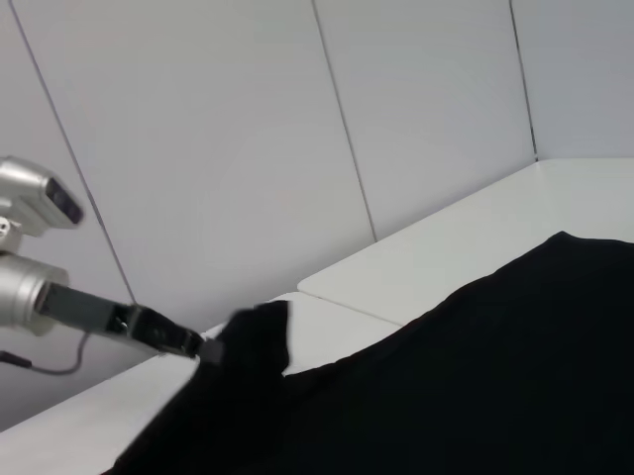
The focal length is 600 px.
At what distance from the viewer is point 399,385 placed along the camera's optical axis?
1.814 ft

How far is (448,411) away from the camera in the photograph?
19.63 inches

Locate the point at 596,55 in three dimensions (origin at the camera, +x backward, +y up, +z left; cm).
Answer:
(-95.9, 29.0, -43.4)

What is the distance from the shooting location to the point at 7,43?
0.71 m

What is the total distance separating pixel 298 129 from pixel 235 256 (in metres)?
0.21

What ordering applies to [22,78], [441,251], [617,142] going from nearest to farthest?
[22,78] < [441,251] < [617,142]

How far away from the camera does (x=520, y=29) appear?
1.05 m

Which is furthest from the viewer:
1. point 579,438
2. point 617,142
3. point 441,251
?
point 617,142

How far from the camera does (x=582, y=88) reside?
100.1cm

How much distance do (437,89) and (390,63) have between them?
101 millimetres

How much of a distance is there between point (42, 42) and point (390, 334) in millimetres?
542

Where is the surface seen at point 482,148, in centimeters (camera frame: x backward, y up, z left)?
(-107.4, 16.1, -28.6)

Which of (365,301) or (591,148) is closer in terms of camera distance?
(365,301)

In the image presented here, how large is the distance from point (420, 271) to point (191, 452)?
390 mm

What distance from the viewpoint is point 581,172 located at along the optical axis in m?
0.99

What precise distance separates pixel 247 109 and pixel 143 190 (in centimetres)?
18.6

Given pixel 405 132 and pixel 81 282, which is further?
pixel 405 132

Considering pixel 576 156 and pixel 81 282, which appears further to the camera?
pixel 576 156

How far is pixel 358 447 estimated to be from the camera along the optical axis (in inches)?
19.17

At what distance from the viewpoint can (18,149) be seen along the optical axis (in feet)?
2.42

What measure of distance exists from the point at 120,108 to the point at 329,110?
30.6 cm

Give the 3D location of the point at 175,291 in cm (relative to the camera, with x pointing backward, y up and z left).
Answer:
(-85.1, -7.4, 20.8)

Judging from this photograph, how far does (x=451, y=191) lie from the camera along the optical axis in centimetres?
105.8
